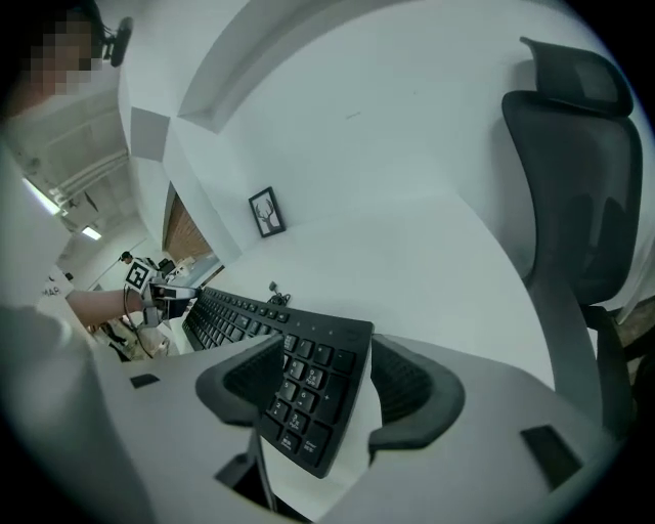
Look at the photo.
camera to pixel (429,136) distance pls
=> It's 11.4in away.
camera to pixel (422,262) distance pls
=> It's 8.2in away.
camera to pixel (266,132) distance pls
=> It's 17.9in away.
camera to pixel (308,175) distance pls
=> It's 19.9in away.
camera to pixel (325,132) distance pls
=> It's 15.4in away.
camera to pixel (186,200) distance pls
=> It's 25.4in away.
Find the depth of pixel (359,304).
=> It's about 8.0in away.
